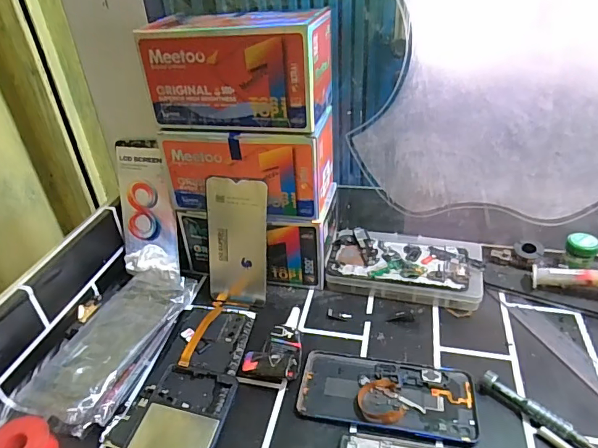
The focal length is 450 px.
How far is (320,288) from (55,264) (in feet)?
0.97

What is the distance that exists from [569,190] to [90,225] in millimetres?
537

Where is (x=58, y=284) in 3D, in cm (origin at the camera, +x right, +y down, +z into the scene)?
(-26.0, 6.5, 46.4)

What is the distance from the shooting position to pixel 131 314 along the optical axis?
473 mm

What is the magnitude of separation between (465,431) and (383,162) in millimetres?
302

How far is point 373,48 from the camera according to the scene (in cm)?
47.5

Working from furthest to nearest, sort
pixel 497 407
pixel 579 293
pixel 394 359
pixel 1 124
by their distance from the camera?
1. pixel 1 124
2. pixel 579 293
3. pixel 394 359
4. pixel 497 407

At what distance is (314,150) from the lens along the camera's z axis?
447 millimetres

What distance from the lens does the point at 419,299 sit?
51.1cm

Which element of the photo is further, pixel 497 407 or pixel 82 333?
pixel 82 333

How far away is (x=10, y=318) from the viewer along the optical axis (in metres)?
0.41

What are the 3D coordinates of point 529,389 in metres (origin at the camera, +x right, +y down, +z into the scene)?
(0.207, 0.150, 0.409)

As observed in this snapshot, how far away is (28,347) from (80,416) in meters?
0.11

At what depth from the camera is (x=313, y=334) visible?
0.47 metres

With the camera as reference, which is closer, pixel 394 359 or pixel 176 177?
pixel 394 359

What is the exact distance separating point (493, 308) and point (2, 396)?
505 millimetres

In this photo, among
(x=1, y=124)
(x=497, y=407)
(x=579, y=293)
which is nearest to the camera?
(x=497, y=407)

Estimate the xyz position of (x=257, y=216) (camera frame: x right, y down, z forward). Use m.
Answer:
(-0.045, -0.008, 0.484)

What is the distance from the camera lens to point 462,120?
0.49 m

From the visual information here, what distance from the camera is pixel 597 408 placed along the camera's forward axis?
0.39m

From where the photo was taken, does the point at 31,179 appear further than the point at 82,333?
Yes

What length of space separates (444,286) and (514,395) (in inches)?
5.09

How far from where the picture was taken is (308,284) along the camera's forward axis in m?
0.54
